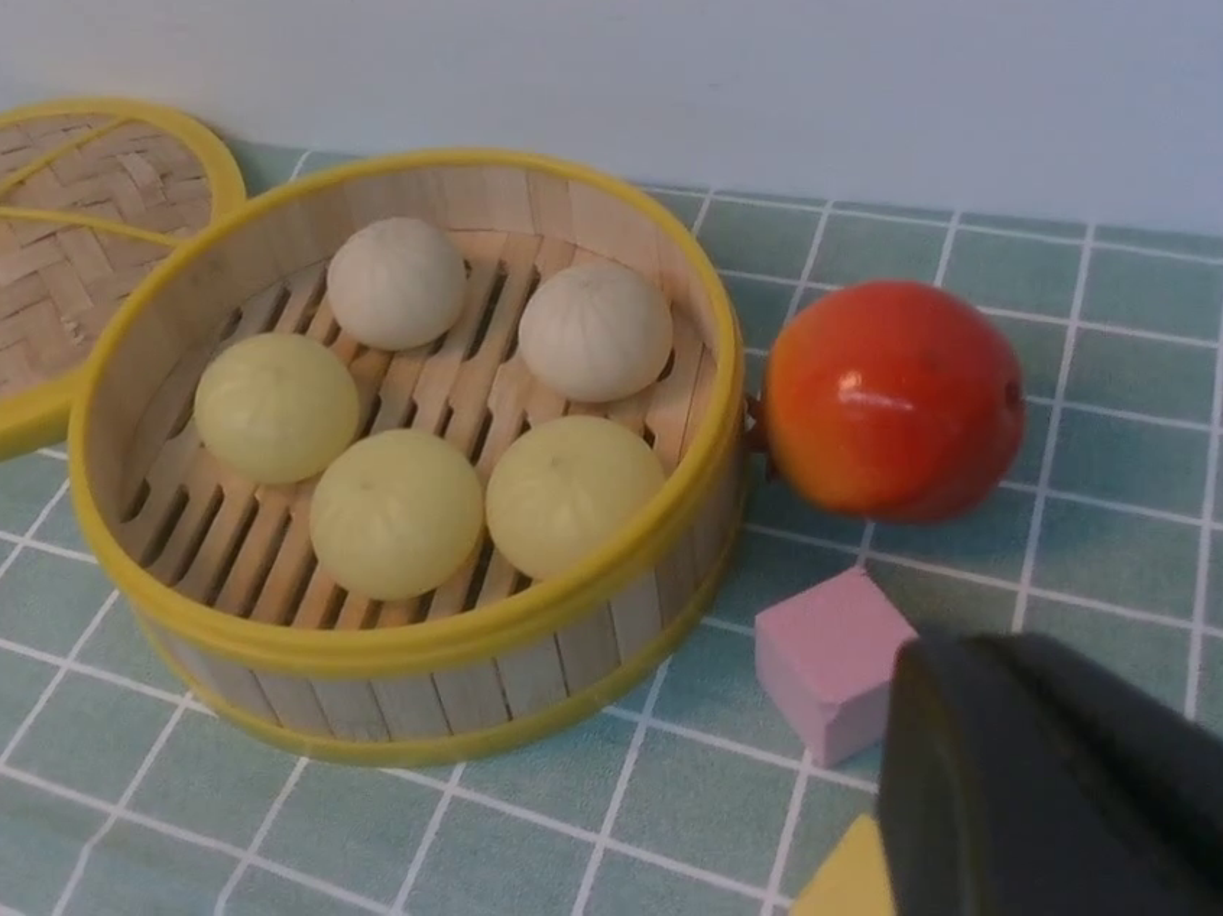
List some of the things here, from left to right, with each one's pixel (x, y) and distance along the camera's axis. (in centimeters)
bamboo steamer basket: [214, 568]; 42.8 cm
pink block: [826, 655]; 36.6 cm
red apple: [886, 400]; 38.2 cm

